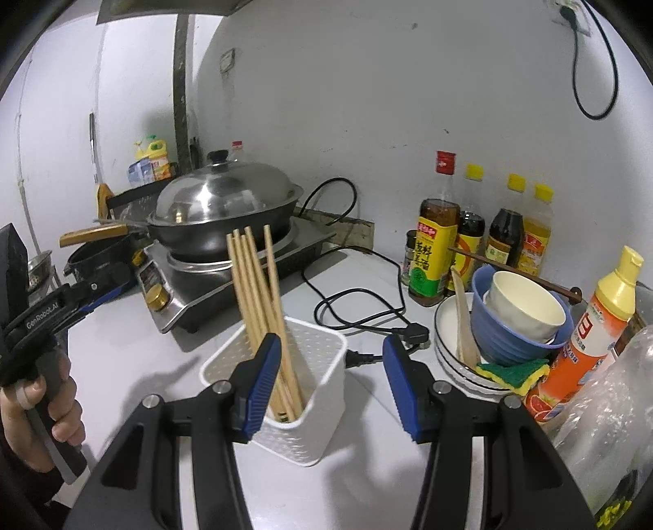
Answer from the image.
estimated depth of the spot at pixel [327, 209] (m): 0.642
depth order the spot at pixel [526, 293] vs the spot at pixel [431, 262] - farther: spot at pixel [431, 262]
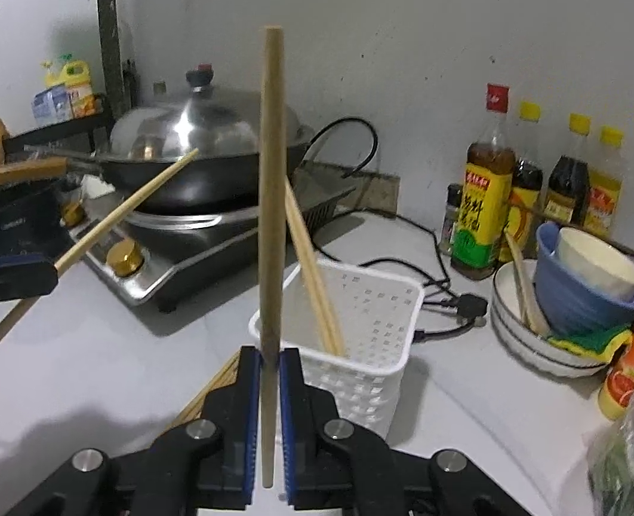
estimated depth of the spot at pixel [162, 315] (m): 0.407
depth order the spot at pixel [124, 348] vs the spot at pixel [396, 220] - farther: spot at pixel [396, 220]
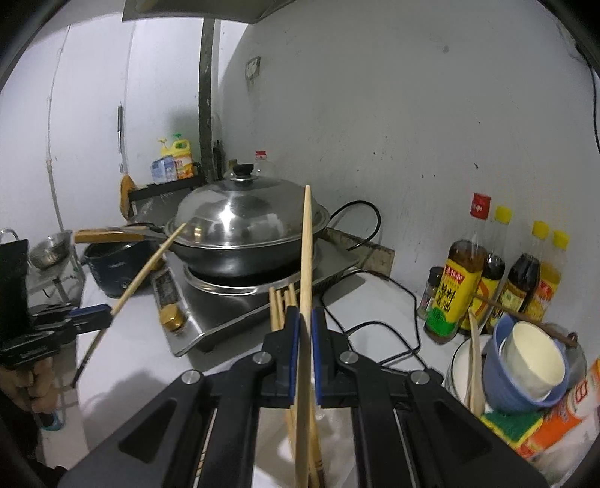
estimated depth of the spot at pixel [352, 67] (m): 0.412
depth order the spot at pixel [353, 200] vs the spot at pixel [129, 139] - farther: spot at pixel [129, 139]
